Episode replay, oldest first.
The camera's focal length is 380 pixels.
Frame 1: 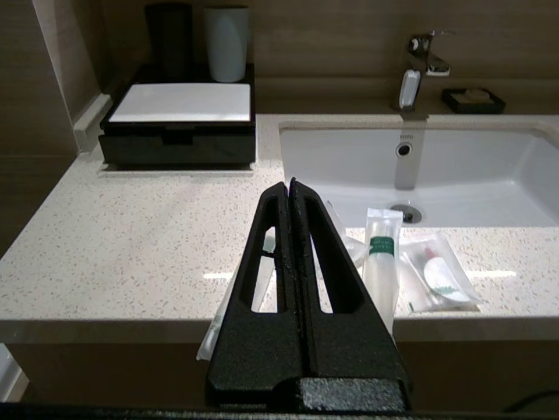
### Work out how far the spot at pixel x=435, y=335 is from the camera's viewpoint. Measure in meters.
0.376

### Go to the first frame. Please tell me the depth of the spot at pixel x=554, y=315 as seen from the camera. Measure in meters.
0.371

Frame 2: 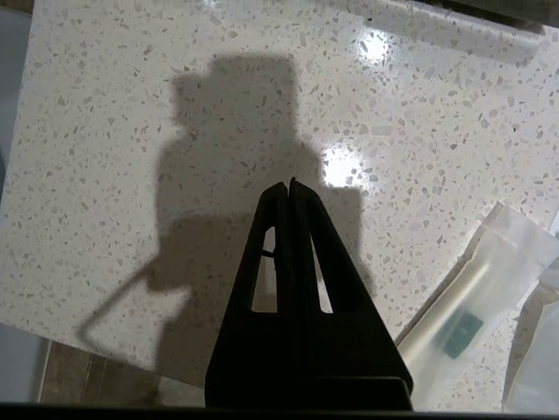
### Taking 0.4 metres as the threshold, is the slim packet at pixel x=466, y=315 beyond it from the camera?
no

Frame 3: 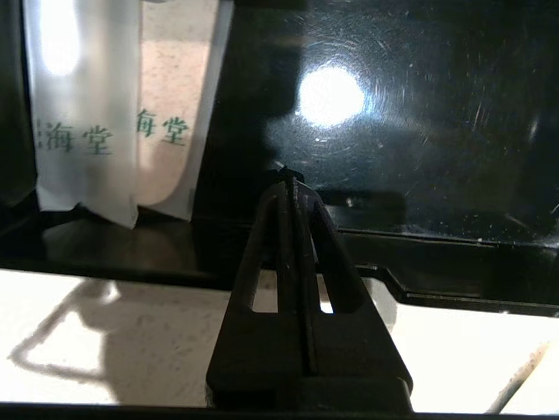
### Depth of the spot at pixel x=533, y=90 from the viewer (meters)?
0.160

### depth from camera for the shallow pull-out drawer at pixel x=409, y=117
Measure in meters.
0.163

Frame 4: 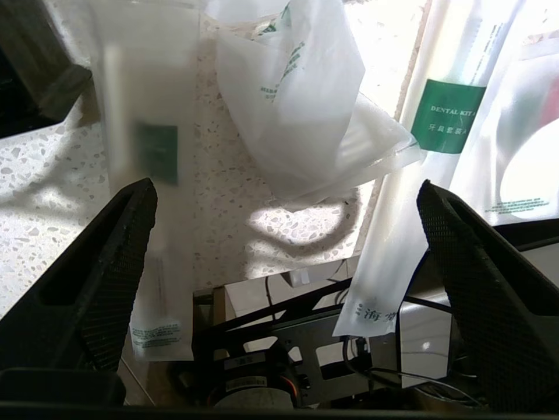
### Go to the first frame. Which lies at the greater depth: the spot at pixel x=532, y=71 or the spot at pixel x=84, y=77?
spot at pixel x=532, y=71

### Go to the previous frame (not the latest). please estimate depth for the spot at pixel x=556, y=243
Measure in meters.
0.183

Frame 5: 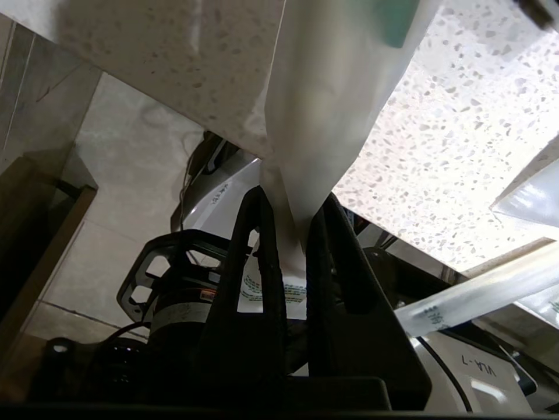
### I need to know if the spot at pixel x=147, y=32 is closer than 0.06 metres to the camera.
no

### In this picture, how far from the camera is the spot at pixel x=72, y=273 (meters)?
1.319

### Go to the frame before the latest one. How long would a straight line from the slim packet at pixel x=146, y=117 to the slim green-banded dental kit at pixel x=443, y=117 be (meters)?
0.121

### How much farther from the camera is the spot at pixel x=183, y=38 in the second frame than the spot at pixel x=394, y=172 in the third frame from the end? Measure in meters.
0.048

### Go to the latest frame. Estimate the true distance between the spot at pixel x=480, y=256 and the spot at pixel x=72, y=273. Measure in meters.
1.395

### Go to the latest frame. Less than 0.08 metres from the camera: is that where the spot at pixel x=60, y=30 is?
no

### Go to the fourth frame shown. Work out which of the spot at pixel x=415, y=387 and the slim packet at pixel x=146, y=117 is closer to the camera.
slim packet at pixel x=146, y=117

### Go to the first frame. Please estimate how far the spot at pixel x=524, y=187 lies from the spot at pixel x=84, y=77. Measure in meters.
0.831

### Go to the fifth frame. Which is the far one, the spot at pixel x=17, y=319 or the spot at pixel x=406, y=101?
spot at pixel x=17, y=319

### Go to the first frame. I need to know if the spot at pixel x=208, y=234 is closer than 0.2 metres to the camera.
no

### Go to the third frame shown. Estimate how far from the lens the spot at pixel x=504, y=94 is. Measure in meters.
0.161

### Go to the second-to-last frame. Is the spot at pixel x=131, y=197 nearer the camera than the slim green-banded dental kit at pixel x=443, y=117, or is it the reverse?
spot at pixel x=131, y=197

